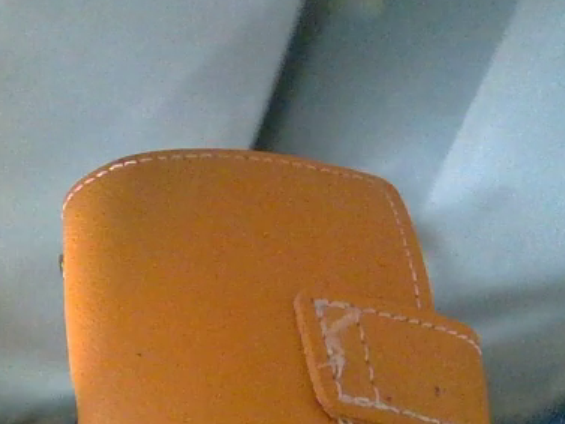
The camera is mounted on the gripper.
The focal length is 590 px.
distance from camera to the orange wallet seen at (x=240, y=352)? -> About 7.5 cm from the camera.
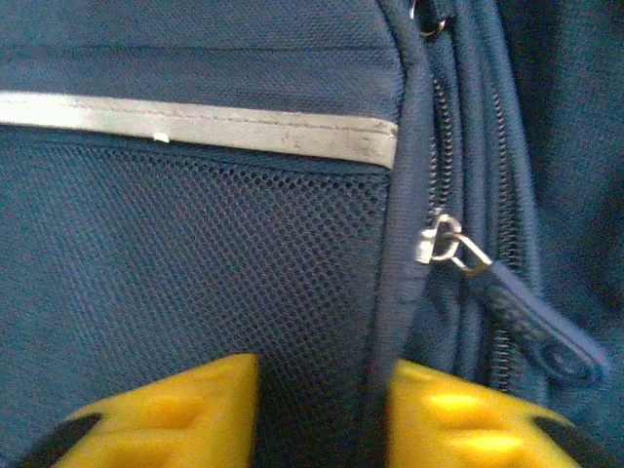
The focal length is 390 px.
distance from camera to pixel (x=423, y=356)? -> About 9.3 cm from the camera.
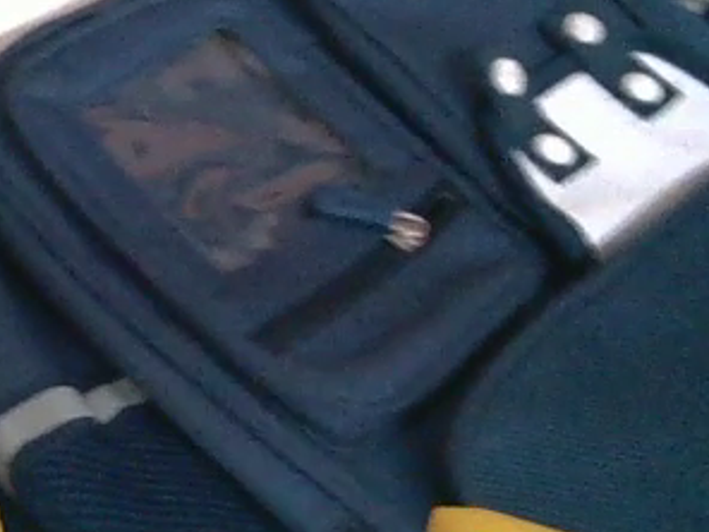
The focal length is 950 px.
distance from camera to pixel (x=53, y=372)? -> About 25.1 cm from the camera.
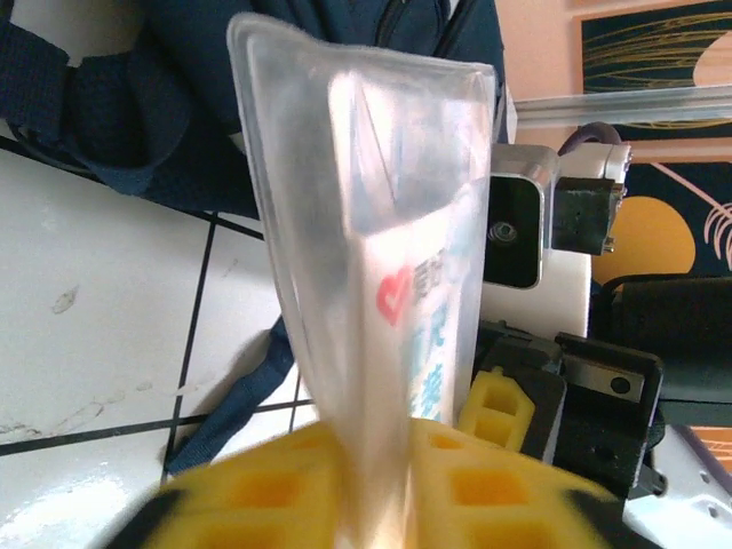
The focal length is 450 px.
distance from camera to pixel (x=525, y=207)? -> About 13.6 cm from the camera.
